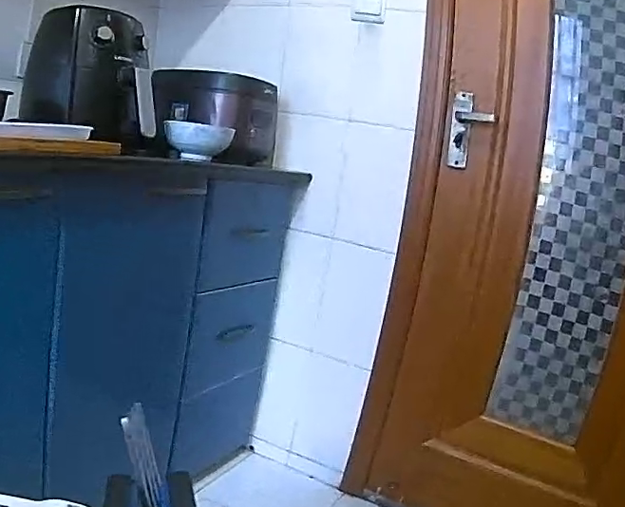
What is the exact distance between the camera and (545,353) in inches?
50.70

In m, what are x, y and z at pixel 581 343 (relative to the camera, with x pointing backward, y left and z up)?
(-1.253, -0.641, -0.177)

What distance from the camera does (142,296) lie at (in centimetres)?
100.9

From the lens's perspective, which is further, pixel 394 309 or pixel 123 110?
pixel 394 309

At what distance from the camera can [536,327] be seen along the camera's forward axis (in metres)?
1.293

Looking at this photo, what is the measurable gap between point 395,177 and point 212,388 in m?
0.670

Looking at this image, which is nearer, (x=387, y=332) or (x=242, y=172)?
(x=242, y=172)

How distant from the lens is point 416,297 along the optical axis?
139.5 cm

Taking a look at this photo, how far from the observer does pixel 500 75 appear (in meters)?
1.277

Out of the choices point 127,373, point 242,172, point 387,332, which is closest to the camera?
point 127,373

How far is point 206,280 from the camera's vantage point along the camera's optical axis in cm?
119.1

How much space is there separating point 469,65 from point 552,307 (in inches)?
22.48

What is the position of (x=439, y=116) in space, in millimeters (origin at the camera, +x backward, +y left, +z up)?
(-1341, -311, 324)

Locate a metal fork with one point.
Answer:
(142, 454)

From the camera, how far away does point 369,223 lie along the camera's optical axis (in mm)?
1441

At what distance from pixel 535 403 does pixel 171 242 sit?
0.914 meters

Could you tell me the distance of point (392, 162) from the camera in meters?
1.406

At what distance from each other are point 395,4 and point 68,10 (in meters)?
0.775
